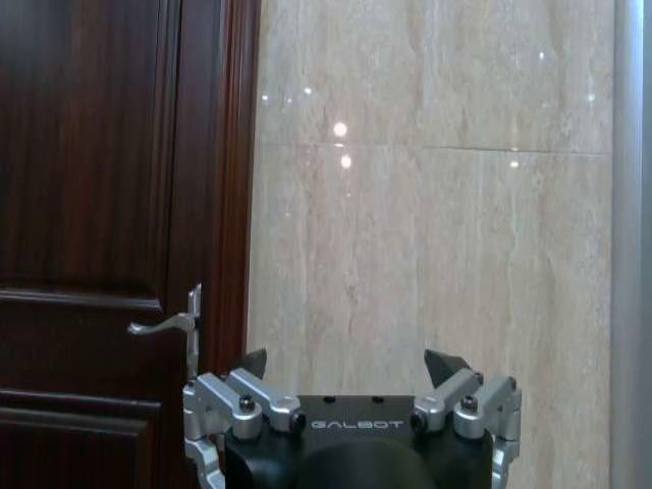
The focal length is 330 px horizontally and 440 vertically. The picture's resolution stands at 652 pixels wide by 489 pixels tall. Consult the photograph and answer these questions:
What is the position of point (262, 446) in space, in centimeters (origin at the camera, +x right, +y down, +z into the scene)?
(-2.5, 5.5, 12.2)

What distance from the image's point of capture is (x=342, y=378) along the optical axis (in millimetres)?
467

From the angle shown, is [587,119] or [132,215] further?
[132,215]

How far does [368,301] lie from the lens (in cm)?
46.8

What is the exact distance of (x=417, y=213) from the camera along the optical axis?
468mm

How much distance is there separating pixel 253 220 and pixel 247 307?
0.311ft

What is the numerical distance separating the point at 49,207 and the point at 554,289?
2.792 feet

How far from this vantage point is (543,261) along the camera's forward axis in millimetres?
451

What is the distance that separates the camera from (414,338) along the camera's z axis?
461 millimetres

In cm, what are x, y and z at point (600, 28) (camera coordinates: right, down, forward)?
(37.5, -22.9, 45.9)

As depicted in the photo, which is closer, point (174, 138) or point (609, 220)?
point (609, 220)

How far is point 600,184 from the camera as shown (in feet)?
1.475

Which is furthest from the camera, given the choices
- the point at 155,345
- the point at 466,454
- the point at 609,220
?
the point at 155,345

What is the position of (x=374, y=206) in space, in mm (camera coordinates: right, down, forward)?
(65, -46, 473)

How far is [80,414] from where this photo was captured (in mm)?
591

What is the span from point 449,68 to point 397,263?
0.727 ft

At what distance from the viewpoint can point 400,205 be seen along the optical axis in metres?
0.470

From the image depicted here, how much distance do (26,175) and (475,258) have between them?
79.6cm

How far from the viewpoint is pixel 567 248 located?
449 millimetres

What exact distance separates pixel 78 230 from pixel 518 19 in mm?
774

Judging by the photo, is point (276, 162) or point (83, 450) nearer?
point (276, 162)

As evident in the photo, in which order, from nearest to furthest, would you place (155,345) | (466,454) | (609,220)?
(466,454) → (609,220) → (155,345)

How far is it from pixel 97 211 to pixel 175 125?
18.8 cm
